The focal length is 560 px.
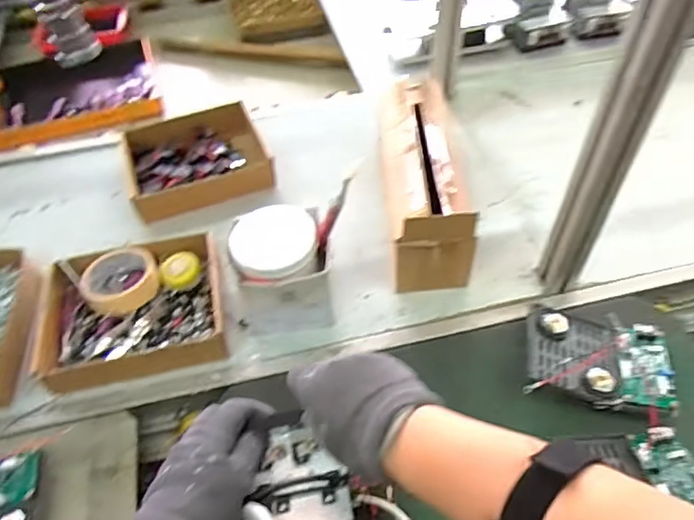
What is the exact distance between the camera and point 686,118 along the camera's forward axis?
112.3 centimetres

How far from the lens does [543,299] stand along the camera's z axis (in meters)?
0.728

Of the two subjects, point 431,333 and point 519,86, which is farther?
point 519,86

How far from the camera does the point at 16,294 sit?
0.727m

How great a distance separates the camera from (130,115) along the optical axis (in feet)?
3.698

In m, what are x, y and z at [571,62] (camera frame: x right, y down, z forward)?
(0.438, -0.386, 1.082)

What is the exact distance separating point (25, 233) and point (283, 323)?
1.585 ft

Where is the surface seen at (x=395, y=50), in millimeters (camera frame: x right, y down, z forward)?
(102, -441, 1166)

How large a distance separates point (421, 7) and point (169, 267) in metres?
0.872

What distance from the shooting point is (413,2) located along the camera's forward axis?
50.26 inches

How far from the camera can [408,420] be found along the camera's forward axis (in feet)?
1.163

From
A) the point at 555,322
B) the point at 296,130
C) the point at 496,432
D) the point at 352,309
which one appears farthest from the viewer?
the point at 296,130

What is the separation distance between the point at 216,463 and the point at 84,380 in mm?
338

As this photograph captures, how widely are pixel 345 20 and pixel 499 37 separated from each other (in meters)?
0.342

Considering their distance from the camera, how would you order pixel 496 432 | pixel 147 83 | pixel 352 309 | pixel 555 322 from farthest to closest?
pixel 147 83 → pixel 352 309 → pixel 555 322 → pixel 496 432

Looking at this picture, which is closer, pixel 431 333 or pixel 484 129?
pixel 431 333

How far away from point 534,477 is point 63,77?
1.493m

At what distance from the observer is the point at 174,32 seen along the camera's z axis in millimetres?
1521

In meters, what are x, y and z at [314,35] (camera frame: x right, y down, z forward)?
(-0.086, -0.601, 1.485)

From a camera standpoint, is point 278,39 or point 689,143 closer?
point 689,143

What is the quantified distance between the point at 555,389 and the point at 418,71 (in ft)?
2.165

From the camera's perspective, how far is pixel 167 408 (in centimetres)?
68.1

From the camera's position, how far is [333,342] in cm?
70.6
